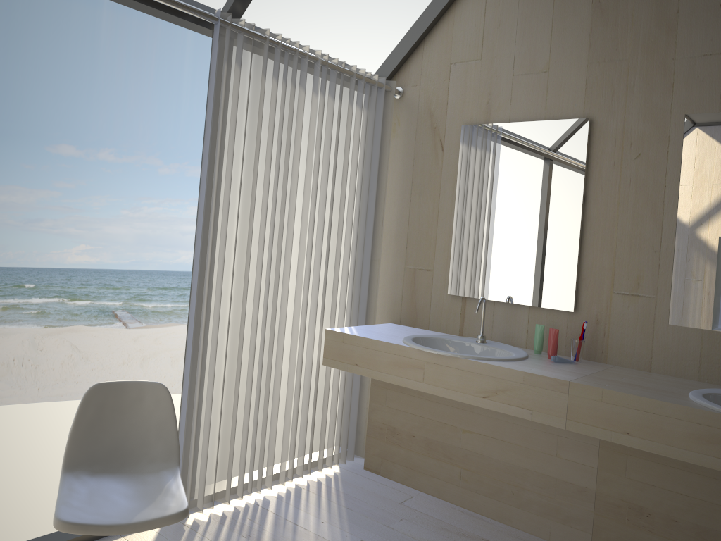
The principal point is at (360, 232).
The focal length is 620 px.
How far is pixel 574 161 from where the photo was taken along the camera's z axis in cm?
281

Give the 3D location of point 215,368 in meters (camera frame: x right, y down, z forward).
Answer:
(-0.62, 0.57, 2.65)

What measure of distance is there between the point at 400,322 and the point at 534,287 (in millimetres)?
810

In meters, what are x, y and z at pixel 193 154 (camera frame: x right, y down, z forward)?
(-3.46, -1.63, 12.95)

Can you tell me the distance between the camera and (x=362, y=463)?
342cm

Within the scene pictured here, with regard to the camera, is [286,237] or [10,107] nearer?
[286,237]

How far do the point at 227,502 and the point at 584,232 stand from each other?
77.2 inches

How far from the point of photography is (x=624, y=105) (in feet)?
8.90

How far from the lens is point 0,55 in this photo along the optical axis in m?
11.0

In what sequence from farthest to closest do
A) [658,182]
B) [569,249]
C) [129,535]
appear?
1. [569,249]
2. [658,182]
3. [129,535]

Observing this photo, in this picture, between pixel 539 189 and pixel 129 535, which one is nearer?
pixel 129 535

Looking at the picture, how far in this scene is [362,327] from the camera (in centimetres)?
319

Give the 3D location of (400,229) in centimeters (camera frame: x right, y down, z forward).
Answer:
(22, -2, 343)

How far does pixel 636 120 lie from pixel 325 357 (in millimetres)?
1767

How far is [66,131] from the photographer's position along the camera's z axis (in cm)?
1167

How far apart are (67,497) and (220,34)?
177 centimetres

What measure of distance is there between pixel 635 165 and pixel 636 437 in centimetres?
116

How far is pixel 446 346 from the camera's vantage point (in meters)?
2.96

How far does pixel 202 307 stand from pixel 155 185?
1070 centimetres

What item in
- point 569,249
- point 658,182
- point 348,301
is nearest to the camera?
point 658,182

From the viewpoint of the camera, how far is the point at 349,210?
322 centimetres

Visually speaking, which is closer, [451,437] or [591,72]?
[591,72]

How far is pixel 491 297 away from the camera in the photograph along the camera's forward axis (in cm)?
303
